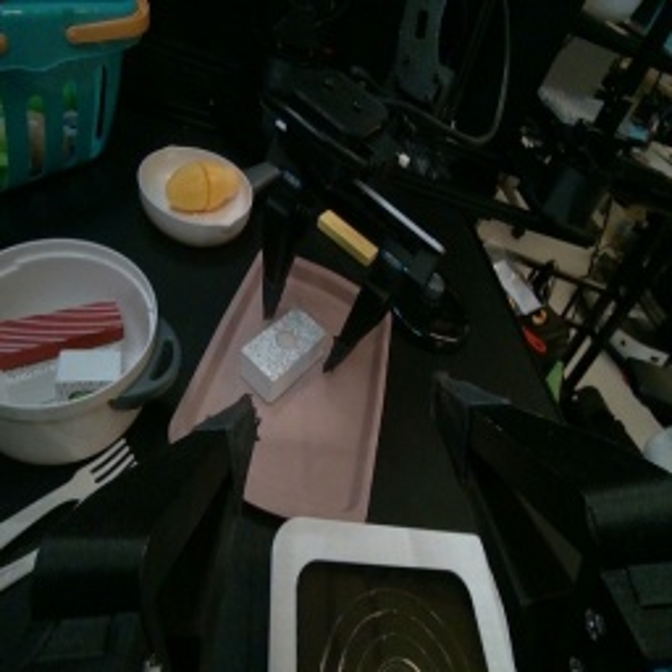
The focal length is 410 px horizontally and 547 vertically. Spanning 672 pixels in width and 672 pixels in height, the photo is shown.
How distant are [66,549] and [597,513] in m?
0.075

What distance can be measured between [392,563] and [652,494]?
235 millimetres

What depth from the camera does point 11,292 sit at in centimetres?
29.9

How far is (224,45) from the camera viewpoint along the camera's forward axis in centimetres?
61.8

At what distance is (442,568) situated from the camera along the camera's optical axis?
280mm

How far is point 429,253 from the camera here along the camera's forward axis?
28.5cm

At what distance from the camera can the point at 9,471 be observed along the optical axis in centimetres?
26.3

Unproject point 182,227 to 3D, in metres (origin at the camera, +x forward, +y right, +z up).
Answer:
(0.425, -0.160, 0.087)

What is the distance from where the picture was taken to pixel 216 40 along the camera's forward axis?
0.613 meters

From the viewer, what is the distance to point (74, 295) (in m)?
0.324

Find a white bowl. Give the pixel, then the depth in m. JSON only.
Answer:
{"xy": [106, 276], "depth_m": 0.322}

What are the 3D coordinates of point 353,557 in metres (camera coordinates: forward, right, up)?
(0.264, 0.010, -0.106)

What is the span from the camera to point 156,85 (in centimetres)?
60.0

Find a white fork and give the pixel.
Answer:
[69, 486]

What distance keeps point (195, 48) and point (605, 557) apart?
2.312ft
